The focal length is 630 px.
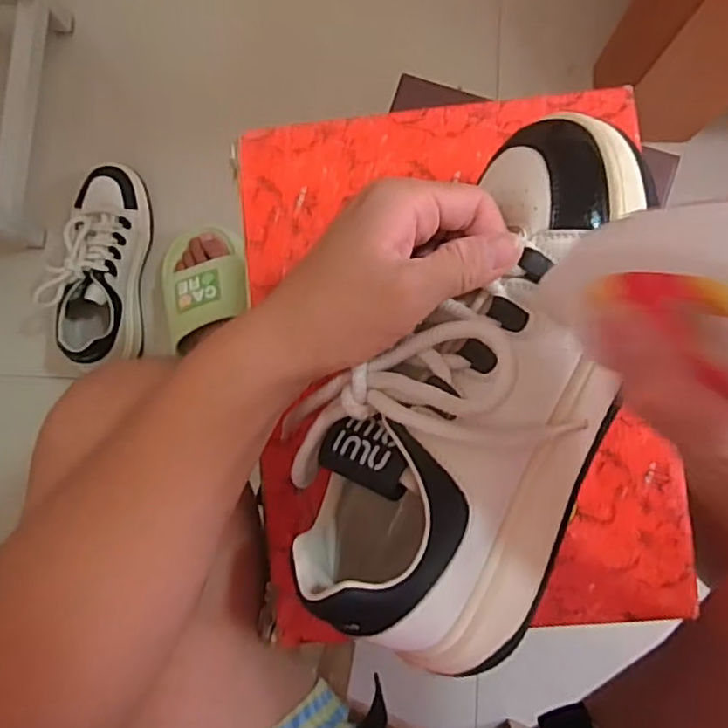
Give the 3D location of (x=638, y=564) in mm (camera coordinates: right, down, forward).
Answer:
(145, 106, 331)

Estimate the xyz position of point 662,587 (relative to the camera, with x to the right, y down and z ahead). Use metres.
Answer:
(0.156, 0.117, 0.328)

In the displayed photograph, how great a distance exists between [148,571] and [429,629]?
0.115 metres

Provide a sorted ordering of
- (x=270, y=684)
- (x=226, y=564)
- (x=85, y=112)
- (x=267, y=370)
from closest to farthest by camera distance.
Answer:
(x=267, y=370)
(x=226, y=564)
(x=270, y=684)
(x=85, y=112)

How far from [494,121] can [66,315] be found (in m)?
0.587

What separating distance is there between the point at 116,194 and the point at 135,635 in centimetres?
61.5

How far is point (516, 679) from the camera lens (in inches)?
30.24

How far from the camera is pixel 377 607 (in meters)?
0.246

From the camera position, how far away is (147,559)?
0.789ft

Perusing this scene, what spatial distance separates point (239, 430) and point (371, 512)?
92 mm

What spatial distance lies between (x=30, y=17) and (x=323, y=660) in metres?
0.829

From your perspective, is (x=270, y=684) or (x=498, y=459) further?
(x=270, y=684)

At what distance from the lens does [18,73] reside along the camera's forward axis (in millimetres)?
744

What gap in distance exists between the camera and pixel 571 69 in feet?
2.609

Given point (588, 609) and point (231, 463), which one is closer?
point (231, 463)

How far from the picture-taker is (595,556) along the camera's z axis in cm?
33.4

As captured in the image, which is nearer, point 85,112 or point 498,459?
point 498,459

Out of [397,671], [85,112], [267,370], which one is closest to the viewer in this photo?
[267,370]

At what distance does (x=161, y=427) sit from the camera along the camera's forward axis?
9.43 inches

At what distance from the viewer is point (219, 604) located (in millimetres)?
320

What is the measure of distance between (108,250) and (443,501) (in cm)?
61.8

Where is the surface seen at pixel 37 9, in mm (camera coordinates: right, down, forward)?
(-392, -426, 753)

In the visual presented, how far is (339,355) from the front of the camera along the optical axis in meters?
0.239
